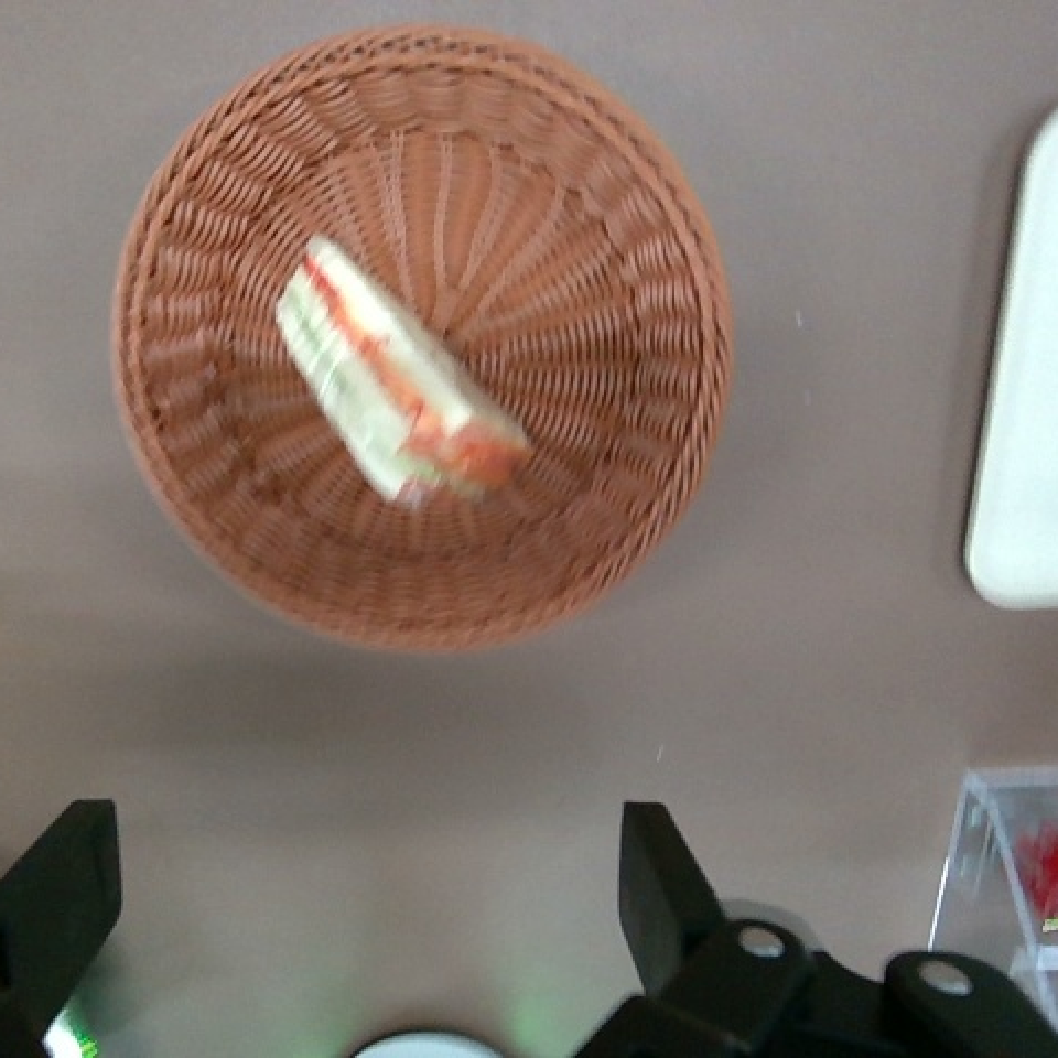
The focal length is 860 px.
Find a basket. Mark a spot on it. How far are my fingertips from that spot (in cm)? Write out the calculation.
Where the fingertips would meet: at (376, 814), depth ≈ 16.3 cm
Basket: at (470, 166), depth ≈ 41.0 cm
Ahead = object depth - fingertip depth = 41.0 - 16.3 = 24.7 cm
Right of the fingertips ≈ 2.7 cm
Down from the fingertips ≈ -23.2 cm
Distance = sqrt(ahead^2 + right^2 + down^2) = sqrt(24.7^2 + 2.7^2 + (-23.2)^2) = 34.0 cm
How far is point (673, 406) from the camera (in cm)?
42.2
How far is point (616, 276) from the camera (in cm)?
42.6
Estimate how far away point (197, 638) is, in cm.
52.5
